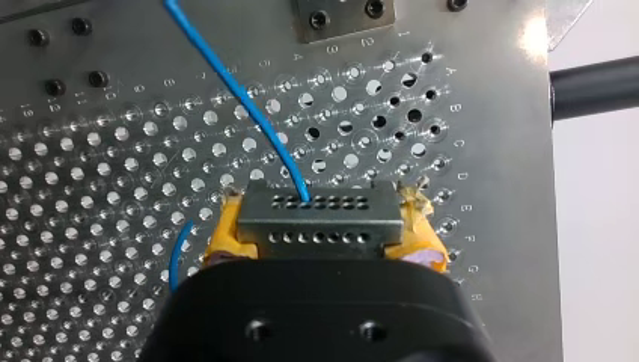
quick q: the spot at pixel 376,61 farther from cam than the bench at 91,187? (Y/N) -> N.
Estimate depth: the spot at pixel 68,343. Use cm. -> 34.6 cm.
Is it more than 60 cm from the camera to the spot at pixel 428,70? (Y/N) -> N.
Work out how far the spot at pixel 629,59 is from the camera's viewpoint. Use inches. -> 10.6 in.
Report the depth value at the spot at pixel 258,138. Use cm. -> 27.7 cm.
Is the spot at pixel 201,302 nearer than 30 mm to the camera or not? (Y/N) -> N.
